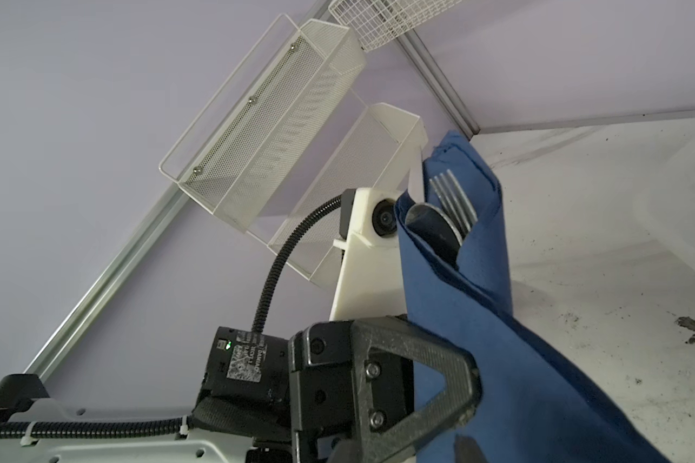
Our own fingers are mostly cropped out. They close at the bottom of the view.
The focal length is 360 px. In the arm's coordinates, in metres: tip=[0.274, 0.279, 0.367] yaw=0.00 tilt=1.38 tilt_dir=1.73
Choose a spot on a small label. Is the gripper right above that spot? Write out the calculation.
Small label: at (248, 364)
Where the gripper would land: below the picture
Error right in the picture ~ -0.144 m
Error up in the picture ~ 0.095 m
Picture right, in the arm's axes = (cos(yaw), sin(yaw)) = (cos(0.00), sin(0.00)) = (1.000, 0.000)
Picture up, in the arm's axes = (-sin(yaw), cos(yaw)) = (0.000, 1.000)
Move = error right * picture right + error up * picture up = -0.144 * (1.000, 0.000) + 0.095 * (0.000, 1.000) = (-0.144, 0.095) m
Target = tip + move = (0.274, 0.279) + (-0.144, 0.095) = (0.130, 0.374) m
Distance to move = sqrt((-0.144)**2 + 0.095**2) = 0.173 m
Lined up (within 0.02 m)? 0.173 >= 0.02, so no
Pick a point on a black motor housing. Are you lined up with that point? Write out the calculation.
Black motor housing: at (217, 390)
Where the gripper would land: below the picture
Error right in the picture ~ -0.156 m
Error up in the picture ~ 0.080 m
Picture right, in the arm's axes = (cos(yaw), sin(yaw)) = (cos(0.00), sin(0.00)) = (1.000, 0.000)
Picture up, in the arm's axes = (-sin(yaw), cos(yaw)) = (0.000, 1.000)
Move = error right * picture right + error up * picture up = -0.156 * (1.000, 0.000) + 0.080 * (0.000, 1.000) = (-0.156, 0.080) m
Target = tip + move = (0.274, 0.279) + (-0.156, 0.080) = (0.118, 0.359) m
Distance to move = sqrt((-0.156)**2 + 0.080**2) = 0.175 m
Lined up (within 0.02 m)? 0.175 >= 0.02, so no
